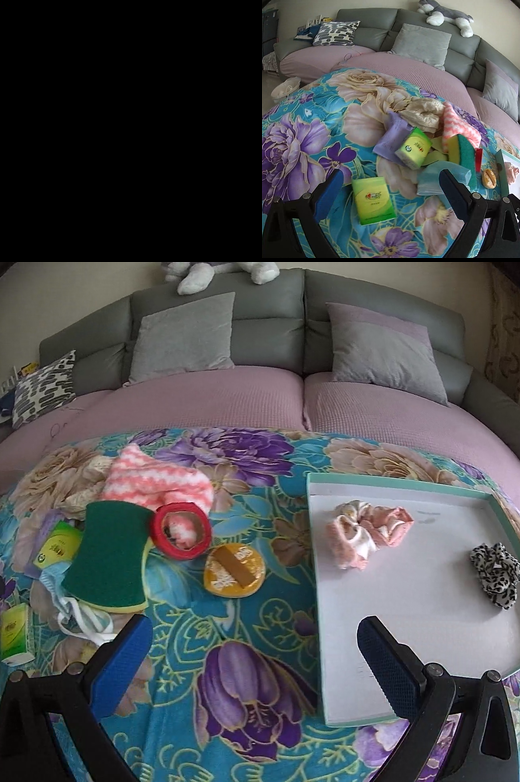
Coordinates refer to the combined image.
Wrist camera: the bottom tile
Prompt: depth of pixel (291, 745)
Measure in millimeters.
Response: Approx. 116 mm

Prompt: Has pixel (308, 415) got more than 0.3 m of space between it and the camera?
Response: Yes

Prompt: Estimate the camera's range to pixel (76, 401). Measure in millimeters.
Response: Approx. 757 mm

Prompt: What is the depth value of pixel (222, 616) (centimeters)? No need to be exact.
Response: Approx. 19 cm

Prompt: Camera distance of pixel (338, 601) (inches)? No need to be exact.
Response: Approx. 7 in

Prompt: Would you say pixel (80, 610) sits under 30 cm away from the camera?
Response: Yes

